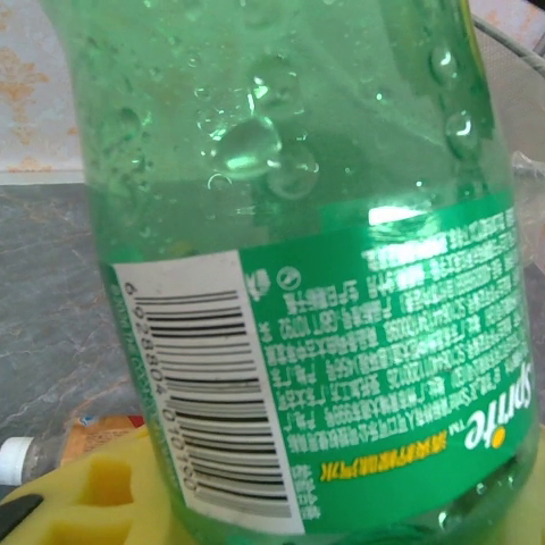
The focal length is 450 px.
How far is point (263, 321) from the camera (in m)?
0.050
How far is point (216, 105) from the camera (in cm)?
5.4
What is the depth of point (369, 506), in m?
0.053
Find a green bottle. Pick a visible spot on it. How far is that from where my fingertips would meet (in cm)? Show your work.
Where the fingertips would meet: pixel (341, 438), depth ≈ 9.4 cm
Green bottle: pixel (298, 165), depth ≈ 5.3 cm
Ahead = object depth − fingertip depth = 5.3 − 9.4 = -4.1 cm
Right of the fingertips ≈ -0.6 cm
Down from the fingertips ≈ -4.8 cm
Straight-line distance = √(ahead² + right² + down²) = √((-4.1)² + (-0.6)² + (-4.8)²) = 6.3 cm
